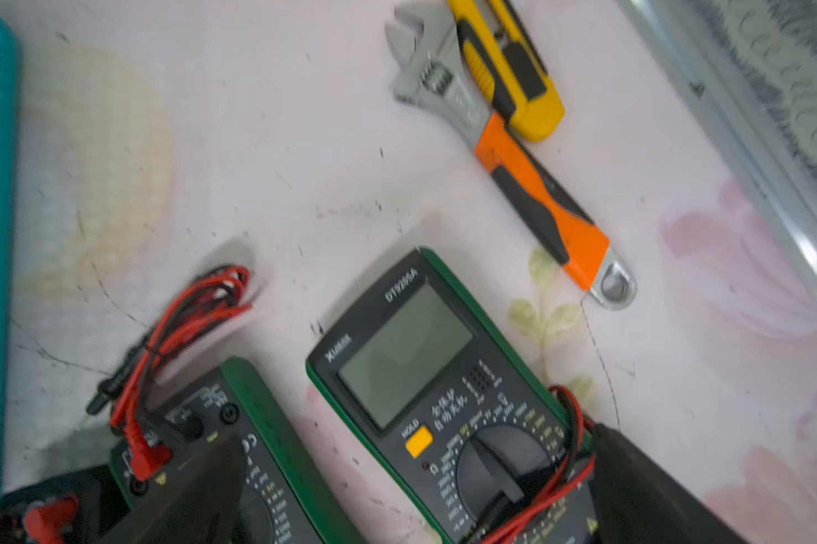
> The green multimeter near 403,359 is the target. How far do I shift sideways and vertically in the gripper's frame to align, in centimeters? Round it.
1 to the left; 5 down
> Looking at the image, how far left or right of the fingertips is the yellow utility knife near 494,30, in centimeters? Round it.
5 to the right
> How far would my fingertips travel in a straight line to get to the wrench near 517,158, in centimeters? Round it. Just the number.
15
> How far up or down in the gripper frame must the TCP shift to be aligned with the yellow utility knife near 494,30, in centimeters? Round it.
9 up
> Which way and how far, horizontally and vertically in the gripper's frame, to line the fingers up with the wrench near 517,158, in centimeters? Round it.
6 to the right; 4 up
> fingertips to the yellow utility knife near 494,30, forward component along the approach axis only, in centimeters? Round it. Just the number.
18
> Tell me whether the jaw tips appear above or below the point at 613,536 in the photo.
above
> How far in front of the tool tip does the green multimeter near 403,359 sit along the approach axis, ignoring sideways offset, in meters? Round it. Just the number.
0.08
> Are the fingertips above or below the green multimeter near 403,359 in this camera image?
below
